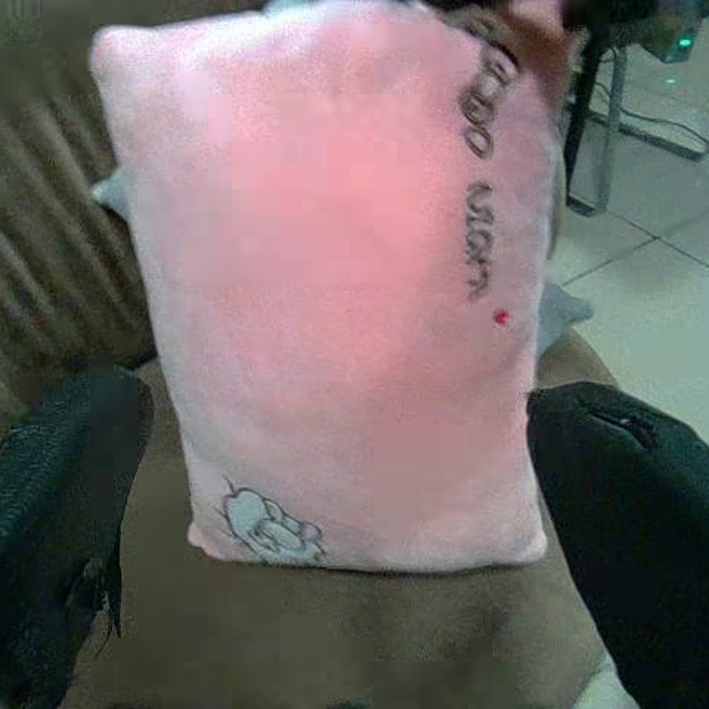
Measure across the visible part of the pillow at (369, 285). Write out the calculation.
Physical size: about 23.4 cm
Opposite edges: (146, 285), (541, 285)
Size in pixels = 541 - 146 = 395 px
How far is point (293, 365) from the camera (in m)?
0.347
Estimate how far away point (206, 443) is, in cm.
41.3
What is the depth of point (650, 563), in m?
0.072
